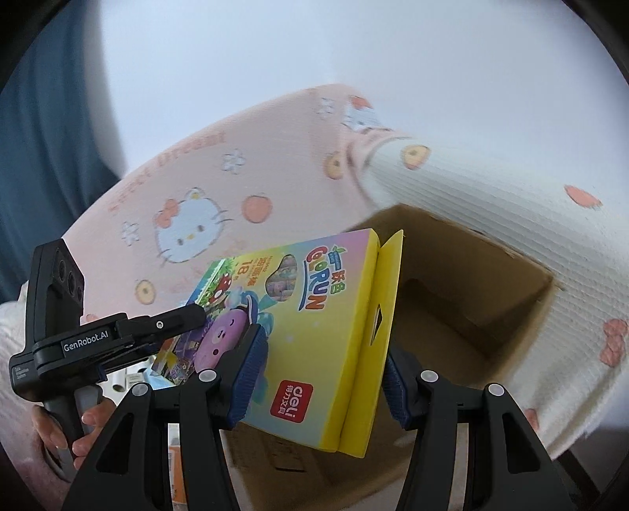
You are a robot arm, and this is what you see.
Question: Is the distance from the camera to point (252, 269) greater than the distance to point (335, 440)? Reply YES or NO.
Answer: YES

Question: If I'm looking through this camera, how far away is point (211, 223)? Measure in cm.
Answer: The depth of point (211, 223) is 50.6 centimeters.

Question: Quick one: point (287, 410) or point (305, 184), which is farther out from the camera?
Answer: Between point (305, 184) and point (287, 410), the object deeper in the scene is point (305, 184).

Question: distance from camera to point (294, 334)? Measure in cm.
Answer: The image puts point (294, 334) at a depth of 12.2 centimeters.

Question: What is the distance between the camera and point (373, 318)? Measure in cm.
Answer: In this image, the depth of point (373, 318) is roughly 10.9 centimeters.

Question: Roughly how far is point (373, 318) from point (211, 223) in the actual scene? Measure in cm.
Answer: A straight line from point (373, 318) to point (211, 223) would be 48.6 centimeters long.

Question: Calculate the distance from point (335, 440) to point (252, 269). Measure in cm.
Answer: The Euclidean distance from point (335, 440) to point (252, 269) measures 13.1 centimeters.

